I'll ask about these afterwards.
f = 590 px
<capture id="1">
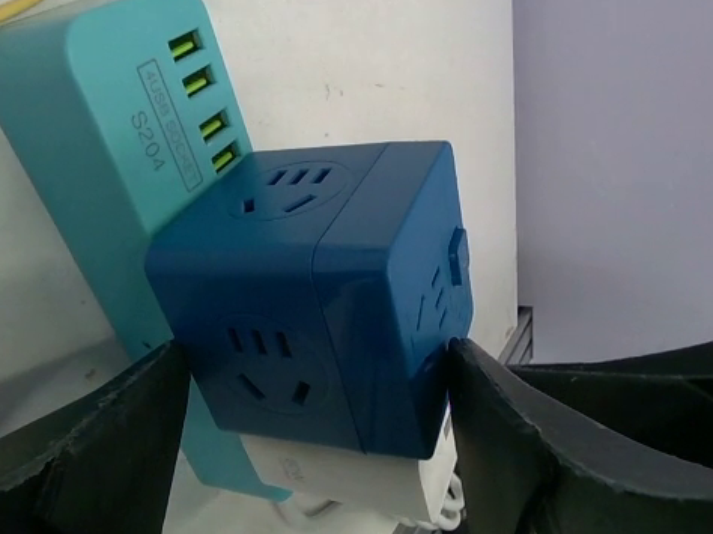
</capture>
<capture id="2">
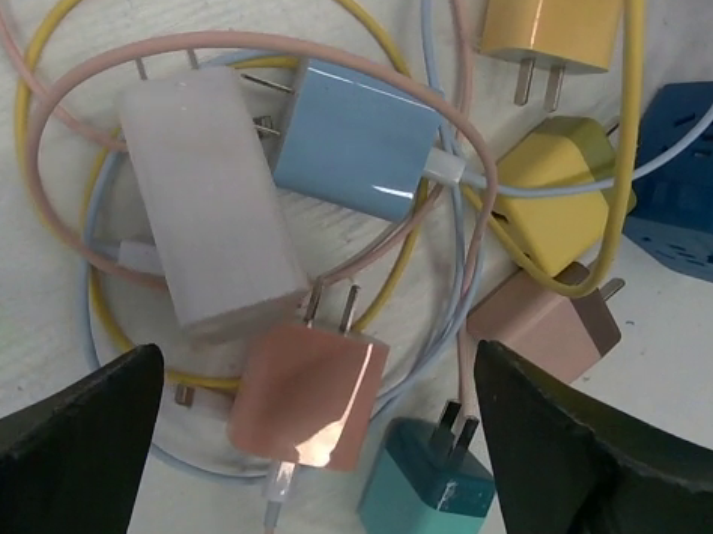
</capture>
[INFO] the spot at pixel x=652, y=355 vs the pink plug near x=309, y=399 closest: pink plug near x=309, y=399
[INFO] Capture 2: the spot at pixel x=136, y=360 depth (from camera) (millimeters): 129
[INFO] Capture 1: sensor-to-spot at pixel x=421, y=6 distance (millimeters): 388
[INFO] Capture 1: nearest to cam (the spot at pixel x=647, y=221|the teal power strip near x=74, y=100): teal power strip near x=74, y=100
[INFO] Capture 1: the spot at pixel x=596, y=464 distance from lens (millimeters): 75
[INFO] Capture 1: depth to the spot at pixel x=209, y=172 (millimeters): 154
